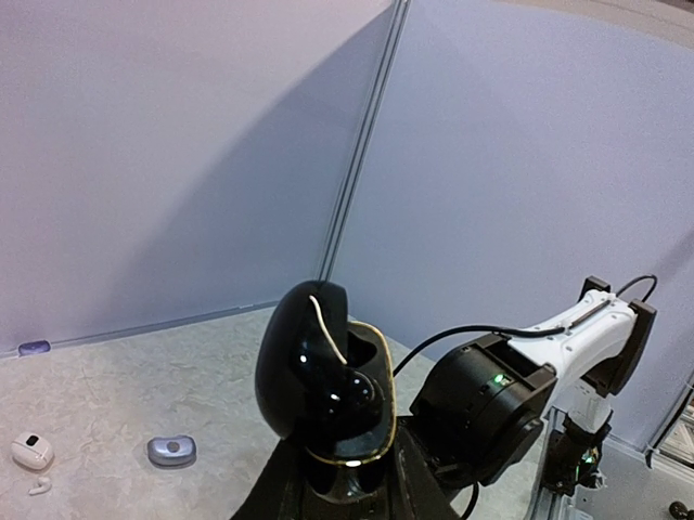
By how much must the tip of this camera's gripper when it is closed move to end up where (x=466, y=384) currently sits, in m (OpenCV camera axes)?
(0.079, 0.031, 0.128)

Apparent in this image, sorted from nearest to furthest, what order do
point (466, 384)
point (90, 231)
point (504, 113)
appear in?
point (466, 384)
point (90, 231)
point (504, 113)

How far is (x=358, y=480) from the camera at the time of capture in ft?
0.236

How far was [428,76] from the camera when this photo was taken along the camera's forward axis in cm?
88.4

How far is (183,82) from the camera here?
1.787 ft

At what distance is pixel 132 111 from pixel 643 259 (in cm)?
102.5

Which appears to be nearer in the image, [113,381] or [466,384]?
[466,384]

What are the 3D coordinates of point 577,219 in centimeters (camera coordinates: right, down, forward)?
(51.8, -7.9, 70.8)

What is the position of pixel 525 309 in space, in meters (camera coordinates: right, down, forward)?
(0.425, 0.128, 0.791)

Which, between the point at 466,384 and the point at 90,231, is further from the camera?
the point at 90,231

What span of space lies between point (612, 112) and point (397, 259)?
0.663 meters

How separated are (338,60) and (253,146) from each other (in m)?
0.320

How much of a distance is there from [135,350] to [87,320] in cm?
10.9

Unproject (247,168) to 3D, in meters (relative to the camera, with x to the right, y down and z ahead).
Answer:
(-0.201, -0.180, 0.739)

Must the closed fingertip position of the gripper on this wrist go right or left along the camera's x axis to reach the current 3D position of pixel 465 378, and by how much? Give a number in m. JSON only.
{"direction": "right", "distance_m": 0.079}

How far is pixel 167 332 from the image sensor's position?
0.651 metres

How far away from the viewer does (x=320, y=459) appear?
71 mm

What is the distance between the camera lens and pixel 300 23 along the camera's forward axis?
2.226ft

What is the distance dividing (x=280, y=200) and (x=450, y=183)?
16.43 inches

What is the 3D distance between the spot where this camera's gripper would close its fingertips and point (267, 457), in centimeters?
43.1

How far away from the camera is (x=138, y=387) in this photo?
19.02 inches

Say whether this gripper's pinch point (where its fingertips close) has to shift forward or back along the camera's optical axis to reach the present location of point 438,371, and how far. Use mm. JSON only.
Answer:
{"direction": "forward", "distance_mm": 146}

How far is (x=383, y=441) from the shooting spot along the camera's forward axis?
0.072m

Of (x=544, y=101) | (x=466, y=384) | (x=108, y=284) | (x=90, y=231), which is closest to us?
(x=466, y=384)

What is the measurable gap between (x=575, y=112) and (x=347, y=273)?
75.0 cm

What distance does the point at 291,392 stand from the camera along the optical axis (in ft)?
0.236
